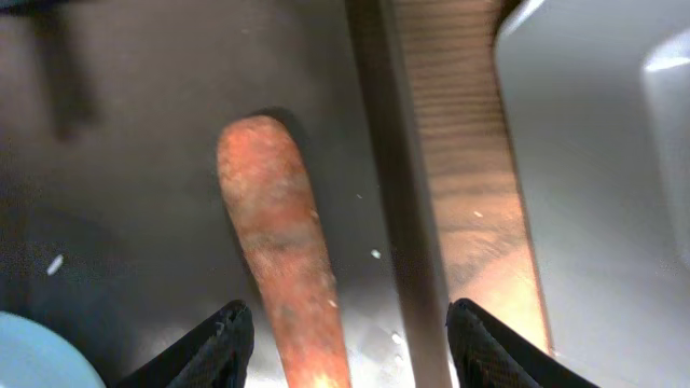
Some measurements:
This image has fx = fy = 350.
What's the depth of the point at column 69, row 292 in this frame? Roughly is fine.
5 in
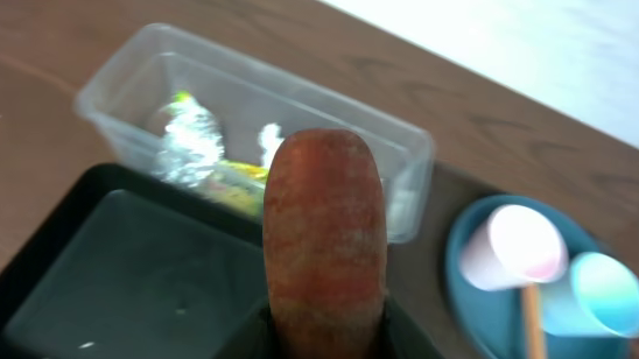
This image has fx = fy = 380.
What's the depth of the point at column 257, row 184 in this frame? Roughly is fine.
13 in
